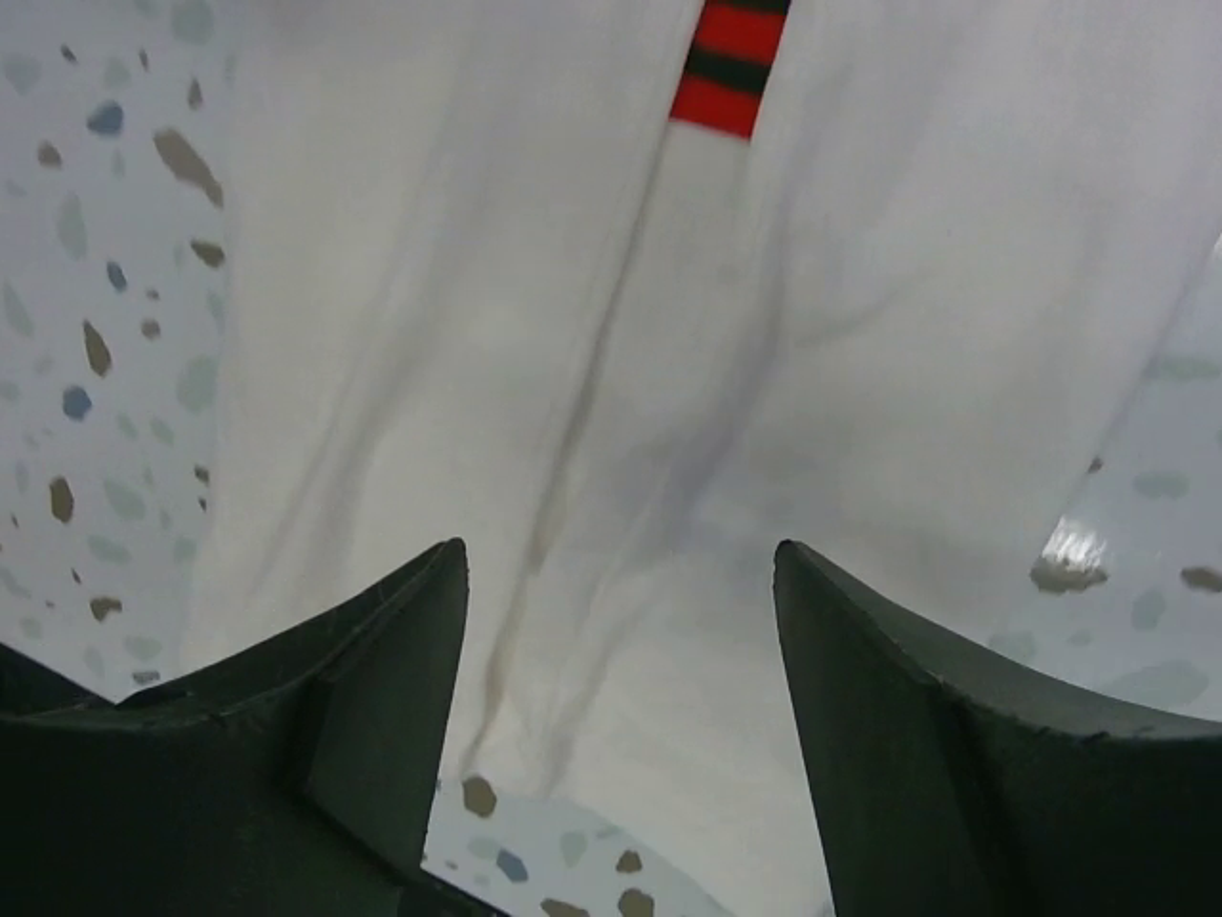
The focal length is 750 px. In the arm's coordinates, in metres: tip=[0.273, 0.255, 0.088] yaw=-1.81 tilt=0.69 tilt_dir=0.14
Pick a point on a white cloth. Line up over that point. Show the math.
White cloth: pixel (871, 354)
Going straight down, the gripper lands at: (695, 475)
Error right in the image: about 0.046 m
Error up in the image: about 0.036 m
Image right, in the arm's axes = (cos(yaw), sin(yaw)) = (cos(-1.81), sin(-1.81)) = (-0.237, -0.972)
Image up, in the arm's axes = (-sin(yaw), cos(yaw)) = (0.972, -0.237)
Move = error right * image right + error up * image up = 0.046 * (-0.237, -0.972) + 0.036 * (0.972, -0.237) = (0.024, -0.053) m
Goal = tip + move = (0.273, 0.255) + (0.024, -0.053) = (0.297, 0.202) m
Distance to move = sqrt(0.024^2 + (-0.053)^2) = 0.058 m
Already lined up (within 0.02 m)? 0.058 >= 0.02, so no
